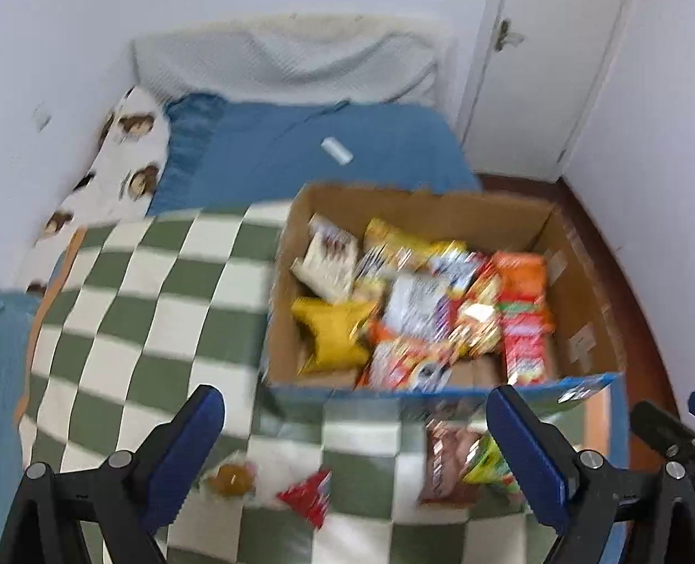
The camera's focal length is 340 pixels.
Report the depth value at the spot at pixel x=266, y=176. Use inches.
44.3
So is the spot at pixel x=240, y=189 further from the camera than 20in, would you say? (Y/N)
Y
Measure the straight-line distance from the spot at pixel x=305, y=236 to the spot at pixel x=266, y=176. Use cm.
82.5
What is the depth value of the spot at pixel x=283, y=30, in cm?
121.1
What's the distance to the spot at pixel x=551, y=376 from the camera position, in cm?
35.4
